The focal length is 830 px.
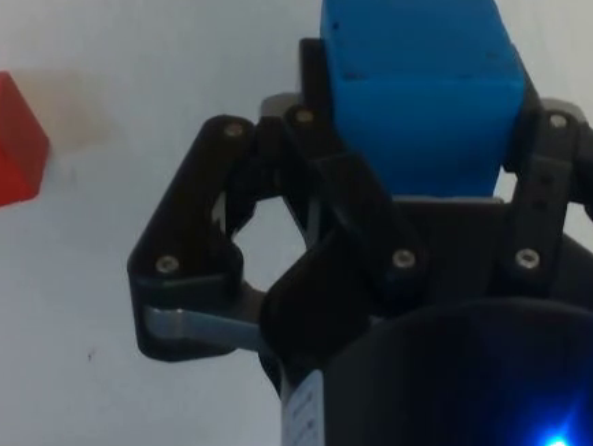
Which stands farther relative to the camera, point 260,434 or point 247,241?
point 260,434

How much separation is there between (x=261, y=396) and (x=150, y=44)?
33.3 cm

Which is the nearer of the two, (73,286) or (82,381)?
(73,286)

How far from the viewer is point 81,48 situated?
1.416 ft

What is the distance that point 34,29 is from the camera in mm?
422

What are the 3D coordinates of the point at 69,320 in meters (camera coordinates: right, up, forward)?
(-0.157, -0.067, 0.582)

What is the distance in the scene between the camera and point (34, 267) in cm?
54.2

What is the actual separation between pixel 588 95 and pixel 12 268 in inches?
14.65

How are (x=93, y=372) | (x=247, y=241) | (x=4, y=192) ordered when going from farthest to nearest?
1. (x=93, y=372)
2. (x=247, y=241)
3. (x=4, y=192)

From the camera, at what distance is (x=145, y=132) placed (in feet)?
1.551

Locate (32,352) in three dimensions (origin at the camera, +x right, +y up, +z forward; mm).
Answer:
(-189, -92, 602)

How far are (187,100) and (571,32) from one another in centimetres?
21.3

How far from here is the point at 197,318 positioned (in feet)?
0.496

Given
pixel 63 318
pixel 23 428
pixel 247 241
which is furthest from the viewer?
pixel 23 428

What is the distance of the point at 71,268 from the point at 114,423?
0.184 meters

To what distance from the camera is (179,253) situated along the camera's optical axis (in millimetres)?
153

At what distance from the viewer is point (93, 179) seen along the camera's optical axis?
1.623ft

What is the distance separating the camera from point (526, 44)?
17.84 inches

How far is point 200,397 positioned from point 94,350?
9.8 centimetres

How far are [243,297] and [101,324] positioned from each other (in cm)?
45.5

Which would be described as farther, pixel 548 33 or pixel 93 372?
pixel 93 372

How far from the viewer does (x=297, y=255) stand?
0.555 metres

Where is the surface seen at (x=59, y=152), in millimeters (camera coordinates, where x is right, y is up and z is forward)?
(-136, 40, 478)
